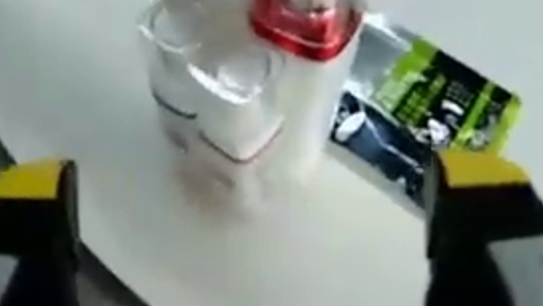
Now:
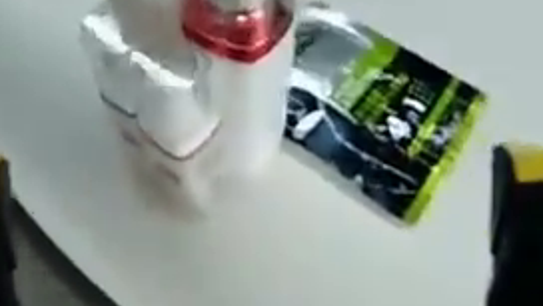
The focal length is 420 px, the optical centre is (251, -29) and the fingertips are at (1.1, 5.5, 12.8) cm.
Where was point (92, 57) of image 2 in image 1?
[148, 54]
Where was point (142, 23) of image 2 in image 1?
[203, 19]
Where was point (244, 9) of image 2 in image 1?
[319, 6]
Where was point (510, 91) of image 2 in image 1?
[539, 94]
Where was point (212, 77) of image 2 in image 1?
[282, 76]
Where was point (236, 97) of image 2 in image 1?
[304, 97]
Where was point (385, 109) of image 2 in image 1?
[425, 112]
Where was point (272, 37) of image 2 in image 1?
[346, 35]
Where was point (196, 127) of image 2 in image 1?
[260, 128]
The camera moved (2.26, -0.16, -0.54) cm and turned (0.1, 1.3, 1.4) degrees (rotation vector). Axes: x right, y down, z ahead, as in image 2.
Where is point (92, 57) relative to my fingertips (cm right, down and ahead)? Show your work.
In image 1: (148, 54)
Lens distortion: too large to triangulate
Depth by eye ≈ 16.3 cm
Right of the camera ≈ -6.6 cm
Down from the camera ≈ 3.6 cm
From the fingertips = (right, down, depth) - fingertips = (-6.6, 3.6, 16.3) - (1.1, 5.5, 12.8) = (-7.7, -1.9, 3.5) cm
Between the fingers? no
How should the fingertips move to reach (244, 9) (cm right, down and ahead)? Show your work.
In image 1: (319, 6)
Lens distortion: small
Corrected for the turn = (319, 6) rotated by (-0.1, -1.3, -1.4) degrees = (310, 5)
Shift in x = 310 - 244 = 66 px
Pixels from centre = 310 - 251 = 59 px
Depth = (focal length · move right - pixels from centre · move ahead) / shift = (420 · 2.26 - 59 · (-0.54)) / 66 = (949.2 - (-31.86)) / 66 = 981.06 / 66 = 14.9 cm
Right of the camera = (x - centre x) · depth / focal length = (244 - 251) · 14.9 / 420 = -0.2 cm
Down from the camera = (y - centre y) · depth / focal length = (9 - (-29)) · 14.9 / 420 = 1.3 cm
From the fingertips = (right, down, depth) - fingertips = (-0.2, 1.3, 14.9) - (1.1, 5.5, 12.8) = (-1.3, -4.2, 2.1) cm
Between the fingers? no
